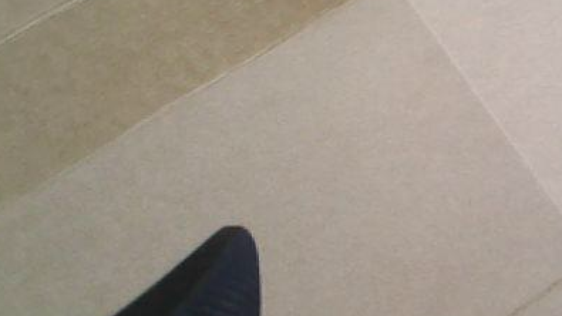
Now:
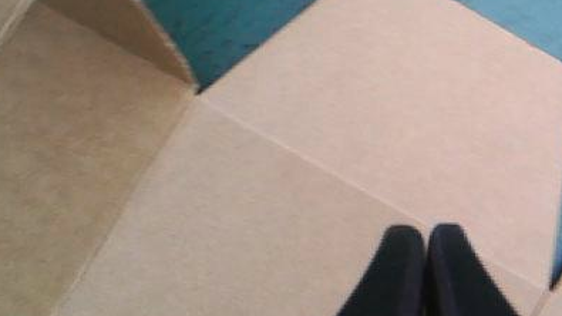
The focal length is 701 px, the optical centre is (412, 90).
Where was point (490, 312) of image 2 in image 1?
on the gripper
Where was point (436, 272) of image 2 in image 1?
on the gripper
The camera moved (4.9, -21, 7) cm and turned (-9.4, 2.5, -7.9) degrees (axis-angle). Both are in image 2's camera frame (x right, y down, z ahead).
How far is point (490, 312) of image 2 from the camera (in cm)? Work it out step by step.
Match in image 1: it moves with the camera, so can't triangulate
Estimated depth ~ 8.9 cm
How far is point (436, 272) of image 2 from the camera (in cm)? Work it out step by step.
Match in image 1: it moves with the camera, so can't triangulate
Estimated depth ~ 10.1 cm
